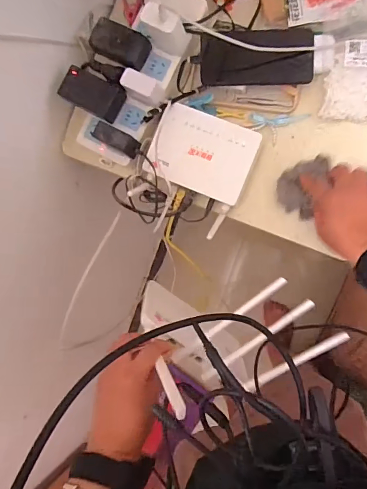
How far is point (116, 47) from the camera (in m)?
0.530
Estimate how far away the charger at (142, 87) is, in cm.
53.9
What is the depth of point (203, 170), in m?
0.524
